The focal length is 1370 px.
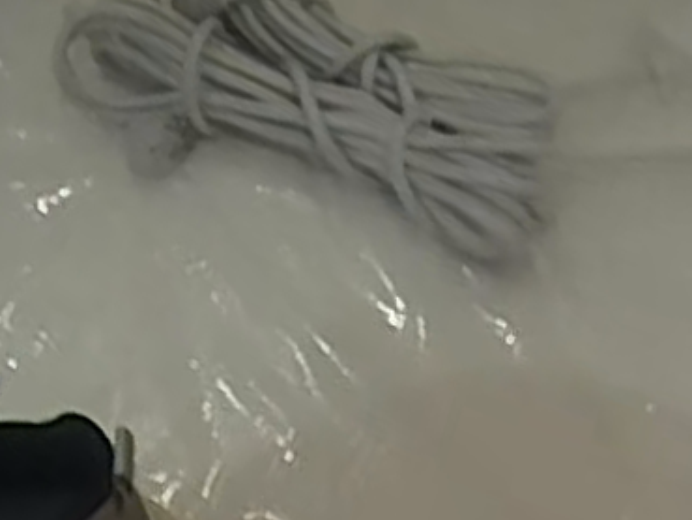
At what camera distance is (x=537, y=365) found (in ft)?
2.088

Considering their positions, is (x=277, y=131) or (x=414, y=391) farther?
(x=277, y=131)

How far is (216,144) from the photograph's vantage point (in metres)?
0.701

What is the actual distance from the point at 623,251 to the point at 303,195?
16.8cm

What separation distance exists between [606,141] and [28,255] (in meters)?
0.302

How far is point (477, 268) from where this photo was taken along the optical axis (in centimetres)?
66.6

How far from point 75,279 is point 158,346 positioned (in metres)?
0.059

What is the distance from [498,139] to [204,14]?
0.172 m

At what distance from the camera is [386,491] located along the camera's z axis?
1.948ft

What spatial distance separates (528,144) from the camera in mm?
685

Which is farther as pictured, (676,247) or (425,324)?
(676,247)

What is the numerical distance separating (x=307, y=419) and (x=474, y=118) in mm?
179

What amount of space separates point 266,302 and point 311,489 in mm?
106

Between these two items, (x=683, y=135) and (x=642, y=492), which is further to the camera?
(x=683, y=135)

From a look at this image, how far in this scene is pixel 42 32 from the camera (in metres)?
0.712

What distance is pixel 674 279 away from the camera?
710 millimetres

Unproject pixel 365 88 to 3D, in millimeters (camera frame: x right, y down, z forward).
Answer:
(10, -88, 702)

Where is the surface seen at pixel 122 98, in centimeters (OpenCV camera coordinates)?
(-11.7, -8.5, 71.6)

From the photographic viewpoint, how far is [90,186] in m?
0.701

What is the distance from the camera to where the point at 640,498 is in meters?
0.613

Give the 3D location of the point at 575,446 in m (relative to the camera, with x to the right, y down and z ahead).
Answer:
(0.104, 0.084, 0.620)
